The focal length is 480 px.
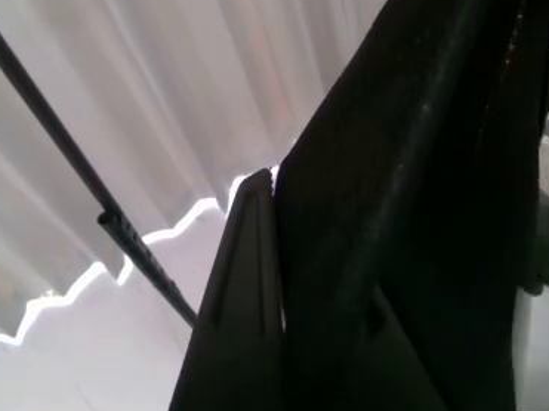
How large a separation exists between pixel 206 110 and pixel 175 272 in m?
0.506

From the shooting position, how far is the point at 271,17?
1307 mm

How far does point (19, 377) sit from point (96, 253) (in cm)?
42.1

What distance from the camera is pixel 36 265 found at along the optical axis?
4.536ft

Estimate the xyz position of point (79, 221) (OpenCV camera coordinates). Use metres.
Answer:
(-0.568, 0.045, 1.362)

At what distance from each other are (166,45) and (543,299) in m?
1.119

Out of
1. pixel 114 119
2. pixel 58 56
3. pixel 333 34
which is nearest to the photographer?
pixel 58 56

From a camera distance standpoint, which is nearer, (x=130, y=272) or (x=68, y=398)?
(x=68, y=398)

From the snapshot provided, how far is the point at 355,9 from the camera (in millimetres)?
1421

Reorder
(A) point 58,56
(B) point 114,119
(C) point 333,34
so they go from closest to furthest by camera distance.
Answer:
(A) point 58,56
(B) point 114,119
(C) point 333,34

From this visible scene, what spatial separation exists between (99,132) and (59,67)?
211 millimetres

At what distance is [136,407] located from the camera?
1253mm

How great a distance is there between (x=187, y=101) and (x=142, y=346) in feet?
2.318

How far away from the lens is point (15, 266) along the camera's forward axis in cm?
135.5

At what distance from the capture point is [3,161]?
1.145m

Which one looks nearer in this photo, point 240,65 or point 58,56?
point 58,56

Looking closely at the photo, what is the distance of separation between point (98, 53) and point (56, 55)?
0.313 ft

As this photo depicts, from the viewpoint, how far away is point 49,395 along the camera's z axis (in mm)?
1316

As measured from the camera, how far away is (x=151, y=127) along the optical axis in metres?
1.325

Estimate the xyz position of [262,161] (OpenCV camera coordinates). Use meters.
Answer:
(-0.042, -0.146, 1.606)

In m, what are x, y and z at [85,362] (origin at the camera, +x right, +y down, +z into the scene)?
(-0.545, 0.454, 1.353)

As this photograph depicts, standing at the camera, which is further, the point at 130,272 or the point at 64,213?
the point at 130,272

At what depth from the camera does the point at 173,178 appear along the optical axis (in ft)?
4.852
